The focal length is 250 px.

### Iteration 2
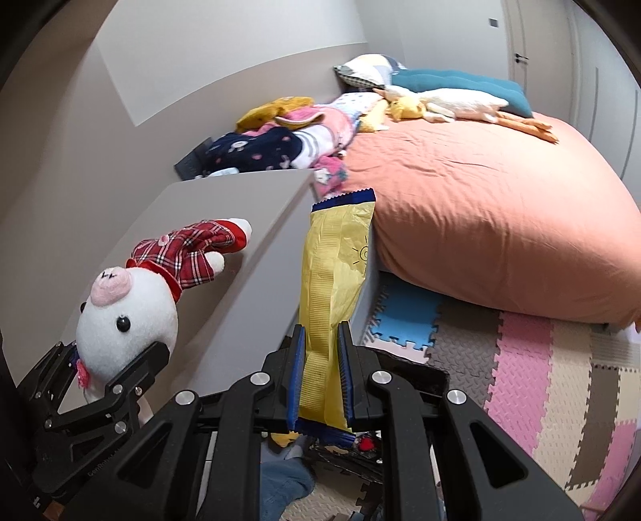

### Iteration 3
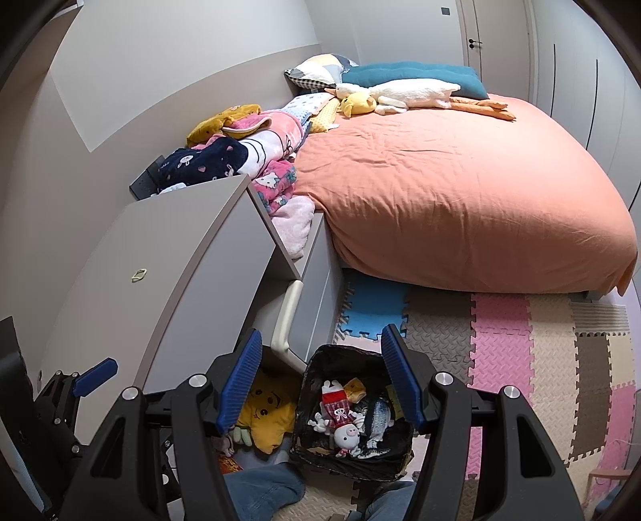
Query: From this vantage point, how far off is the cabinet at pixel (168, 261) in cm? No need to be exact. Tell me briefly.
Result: Estimated at 31 centimeters.
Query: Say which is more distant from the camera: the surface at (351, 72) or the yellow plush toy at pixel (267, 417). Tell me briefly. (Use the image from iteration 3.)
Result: Looks like the surface at (351, 72).
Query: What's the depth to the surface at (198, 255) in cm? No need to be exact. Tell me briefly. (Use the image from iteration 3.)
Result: Around 31 centimeters.
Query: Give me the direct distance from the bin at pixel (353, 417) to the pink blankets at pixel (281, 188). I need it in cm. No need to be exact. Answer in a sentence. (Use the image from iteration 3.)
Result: It comes to 78 centimeters.
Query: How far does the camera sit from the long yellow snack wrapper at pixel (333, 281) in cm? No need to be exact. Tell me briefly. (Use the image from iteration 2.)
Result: Maybe 13 centimeters.
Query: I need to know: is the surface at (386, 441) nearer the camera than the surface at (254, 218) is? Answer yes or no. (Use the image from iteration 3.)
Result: no
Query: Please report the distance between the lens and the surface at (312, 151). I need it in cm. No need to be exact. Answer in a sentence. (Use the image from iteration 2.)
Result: The surface at (312, 151) sits about 73 centimeters away.
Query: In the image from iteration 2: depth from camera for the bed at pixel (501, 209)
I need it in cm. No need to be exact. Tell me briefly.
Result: 62 centimeters from the camera.
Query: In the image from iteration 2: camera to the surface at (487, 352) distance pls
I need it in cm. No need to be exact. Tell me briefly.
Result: Close to 77 centimeters.
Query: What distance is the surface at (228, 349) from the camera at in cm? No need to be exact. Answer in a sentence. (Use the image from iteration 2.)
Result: That's 29 centimeters.
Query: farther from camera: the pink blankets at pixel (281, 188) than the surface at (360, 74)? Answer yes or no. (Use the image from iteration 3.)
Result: no
